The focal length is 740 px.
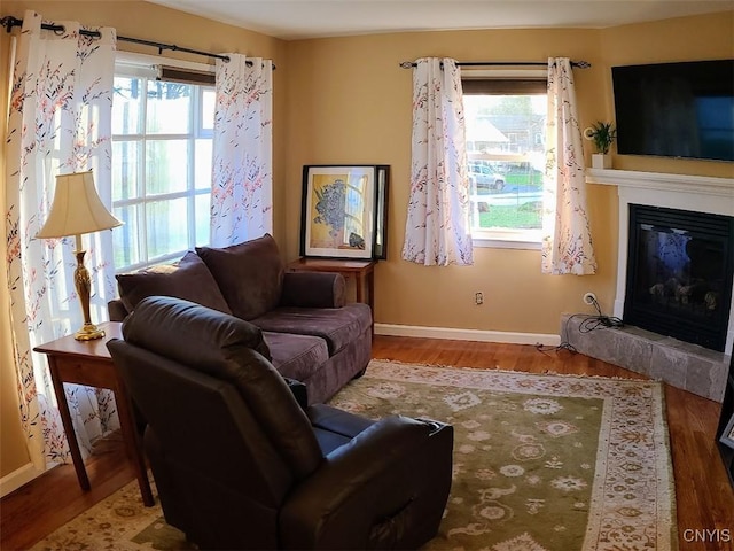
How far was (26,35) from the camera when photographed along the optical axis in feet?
10.2

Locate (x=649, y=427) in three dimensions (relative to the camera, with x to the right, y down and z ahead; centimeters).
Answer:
(149, 80, 391)

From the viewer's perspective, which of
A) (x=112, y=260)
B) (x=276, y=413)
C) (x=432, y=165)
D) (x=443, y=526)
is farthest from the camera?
(x=432, y=165)

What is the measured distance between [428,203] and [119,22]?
247cm

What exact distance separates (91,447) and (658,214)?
3721 mm

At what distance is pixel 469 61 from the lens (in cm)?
533

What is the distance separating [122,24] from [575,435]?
10.4 feet

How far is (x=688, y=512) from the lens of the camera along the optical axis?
10.0ft

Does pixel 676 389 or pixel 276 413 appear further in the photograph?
pixel 676 389

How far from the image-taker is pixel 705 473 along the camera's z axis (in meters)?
3.41

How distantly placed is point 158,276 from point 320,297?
122cm

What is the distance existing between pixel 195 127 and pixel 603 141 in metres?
2.74

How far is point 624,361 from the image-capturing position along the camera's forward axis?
4938mm

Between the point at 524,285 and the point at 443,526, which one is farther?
the point at 524,285

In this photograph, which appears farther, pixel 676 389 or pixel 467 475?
pixel 676 389

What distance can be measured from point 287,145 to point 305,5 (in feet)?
5.52

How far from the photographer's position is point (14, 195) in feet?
10.3

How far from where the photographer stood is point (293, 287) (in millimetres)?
4719

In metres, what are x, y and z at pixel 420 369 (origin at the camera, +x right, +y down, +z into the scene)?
(0.35, 0.62, 4.94)

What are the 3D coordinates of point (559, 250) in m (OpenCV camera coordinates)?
(1.36, -0.17, 5.24)

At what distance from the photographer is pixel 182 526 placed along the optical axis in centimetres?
278

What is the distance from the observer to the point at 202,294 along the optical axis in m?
3.94

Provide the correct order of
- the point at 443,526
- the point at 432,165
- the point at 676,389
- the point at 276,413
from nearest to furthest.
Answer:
the point at 276,413 → the point at 443,526 → the point at 676,389 → the point at 432,165
